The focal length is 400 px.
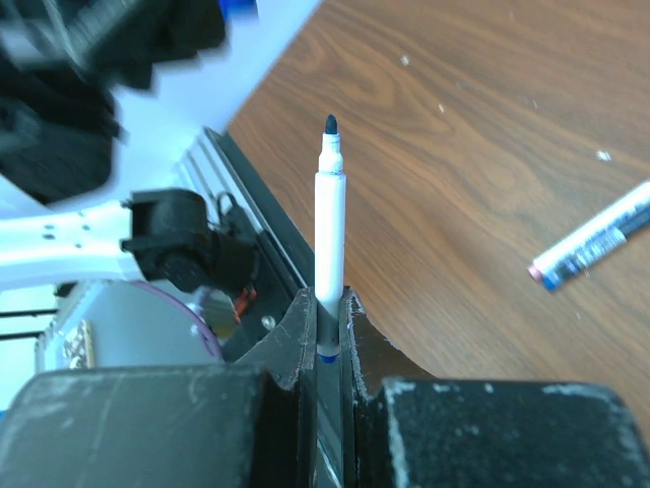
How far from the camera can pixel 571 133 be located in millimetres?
305

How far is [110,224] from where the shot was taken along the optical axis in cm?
35.5

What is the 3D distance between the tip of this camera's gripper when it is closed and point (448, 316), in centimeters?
20.1

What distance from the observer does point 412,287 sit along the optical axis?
350mm

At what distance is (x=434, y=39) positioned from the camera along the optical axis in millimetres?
418

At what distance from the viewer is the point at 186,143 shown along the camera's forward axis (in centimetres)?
65.5

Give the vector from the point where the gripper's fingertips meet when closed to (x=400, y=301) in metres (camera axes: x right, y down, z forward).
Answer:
(0.061, 0.027, 0.204)

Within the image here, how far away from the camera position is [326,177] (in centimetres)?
11.3

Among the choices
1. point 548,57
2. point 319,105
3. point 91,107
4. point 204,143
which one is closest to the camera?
point 91,107

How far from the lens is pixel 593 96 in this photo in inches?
11.95

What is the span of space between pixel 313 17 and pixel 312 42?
47 millimetres

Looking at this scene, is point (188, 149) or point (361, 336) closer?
point (361, 336)

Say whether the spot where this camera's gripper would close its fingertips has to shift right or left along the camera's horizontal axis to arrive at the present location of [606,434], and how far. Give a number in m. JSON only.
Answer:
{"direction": "right", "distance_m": 0.023}

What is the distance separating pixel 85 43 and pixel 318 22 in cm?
50.2

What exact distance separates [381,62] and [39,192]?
1.189 ft

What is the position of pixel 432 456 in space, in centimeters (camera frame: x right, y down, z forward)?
(0.8, 1.6, 3.0)

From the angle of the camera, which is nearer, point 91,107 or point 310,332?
point 310,332

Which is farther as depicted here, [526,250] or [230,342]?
[230,342]

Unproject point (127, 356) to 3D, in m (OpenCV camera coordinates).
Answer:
(-0.307, 0.158, 0.591)

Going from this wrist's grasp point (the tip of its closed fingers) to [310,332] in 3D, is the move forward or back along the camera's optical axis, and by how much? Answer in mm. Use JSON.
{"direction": "back", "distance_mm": 50}

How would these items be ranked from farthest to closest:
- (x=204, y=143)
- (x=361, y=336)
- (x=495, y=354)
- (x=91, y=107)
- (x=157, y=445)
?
(x=204, y=143), (x=495, y=354), (x=91, y=107), (x=361, y=336), (x=157, y=445)

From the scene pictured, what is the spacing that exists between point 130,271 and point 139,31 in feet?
0.945

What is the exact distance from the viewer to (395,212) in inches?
15.11

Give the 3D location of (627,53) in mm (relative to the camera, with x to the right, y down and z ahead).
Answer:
(222, -149, 298)

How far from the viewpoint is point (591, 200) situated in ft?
0.931

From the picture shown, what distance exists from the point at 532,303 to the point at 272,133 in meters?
0.395

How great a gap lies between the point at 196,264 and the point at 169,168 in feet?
1.186
